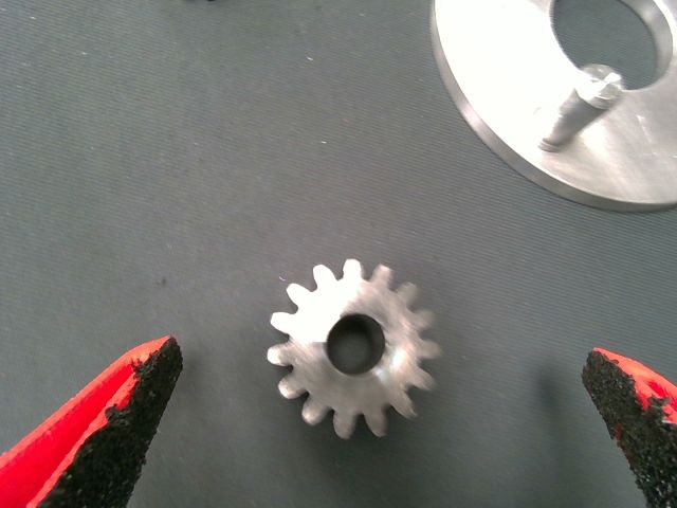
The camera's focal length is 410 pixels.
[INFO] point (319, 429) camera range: 4.5 inches
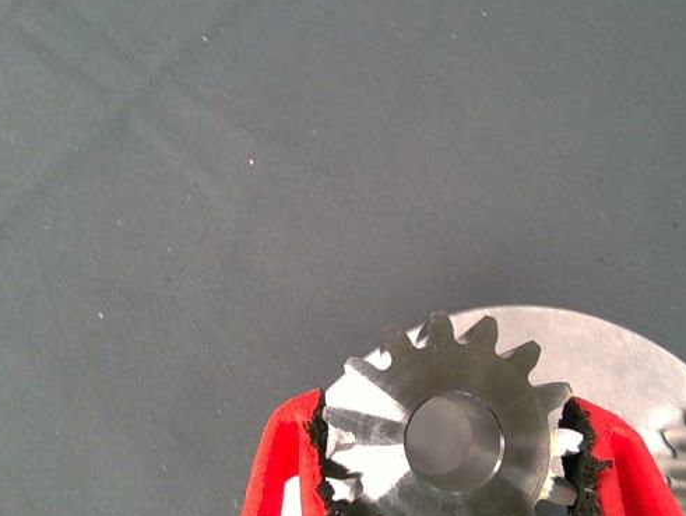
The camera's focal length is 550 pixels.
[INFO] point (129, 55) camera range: 6.8 inches
